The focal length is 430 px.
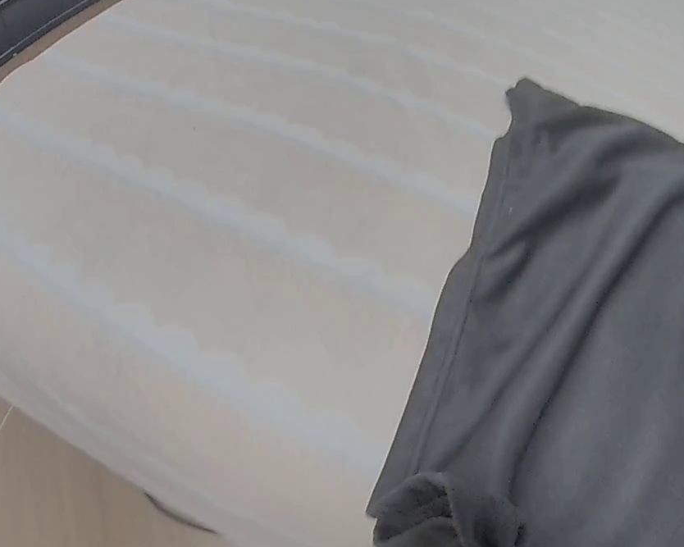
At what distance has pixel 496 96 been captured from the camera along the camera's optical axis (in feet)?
1.076

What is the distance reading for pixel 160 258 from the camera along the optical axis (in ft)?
0.778

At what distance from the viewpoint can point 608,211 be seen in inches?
9.59

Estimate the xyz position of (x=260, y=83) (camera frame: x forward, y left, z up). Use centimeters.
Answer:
(33.8, 6.9, 14.7)

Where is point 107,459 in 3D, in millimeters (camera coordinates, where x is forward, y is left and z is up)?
(244, 150, -104)

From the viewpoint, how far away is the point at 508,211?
0.802 ft

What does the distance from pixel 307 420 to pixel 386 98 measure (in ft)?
0.800

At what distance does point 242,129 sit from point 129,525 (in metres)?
0.556

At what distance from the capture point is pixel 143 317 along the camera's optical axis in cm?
21.9

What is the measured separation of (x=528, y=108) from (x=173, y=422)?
0.307 meters

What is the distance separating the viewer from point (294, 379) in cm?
19.3

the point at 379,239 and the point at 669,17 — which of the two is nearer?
the point at 379,239

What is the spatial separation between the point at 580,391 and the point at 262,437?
0.493 ft

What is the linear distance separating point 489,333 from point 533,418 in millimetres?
47

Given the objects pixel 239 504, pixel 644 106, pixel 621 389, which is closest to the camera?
pixel 621 389

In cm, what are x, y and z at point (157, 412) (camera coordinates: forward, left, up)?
(20.2, 9.2, -6.3)

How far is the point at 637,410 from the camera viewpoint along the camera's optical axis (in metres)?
0.166

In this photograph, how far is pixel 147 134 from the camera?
0.304m

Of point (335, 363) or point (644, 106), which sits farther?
point (644, 106)

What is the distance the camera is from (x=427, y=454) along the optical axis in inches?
6.58

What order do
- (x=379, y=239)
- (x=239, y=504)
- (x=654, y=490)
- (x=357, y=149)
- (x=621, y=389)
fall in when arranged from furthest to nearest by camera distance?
(x=357, y=149)
(x=379, y=239)
(x=239, y=504)
(x=621, y=389)
(x=654, y=490)

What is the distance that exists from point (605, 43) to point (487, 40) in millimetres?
167

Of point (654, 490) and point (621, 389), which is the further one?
point (621, 389)
